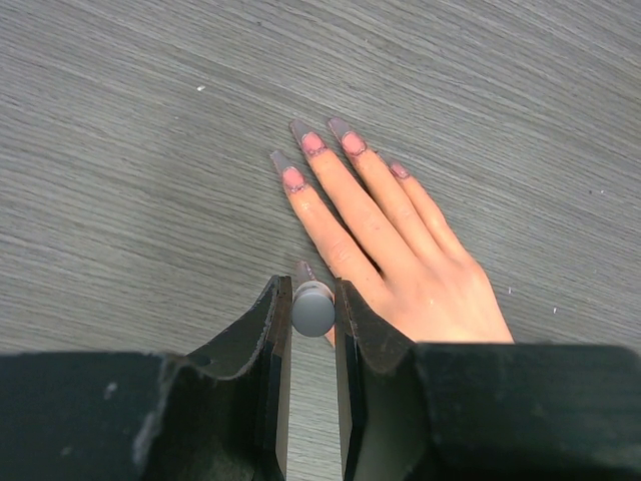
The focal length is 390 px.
range to the surface at column 582, row 201: 0.24 m
range to the surface at column 542, row 366: 0.03 m
range to the surface at column 163, row 65: 0.19 m
range to the surface at column 489, row 191: 0.22 m
range to the surface at column 186, row 152: 0.19 m
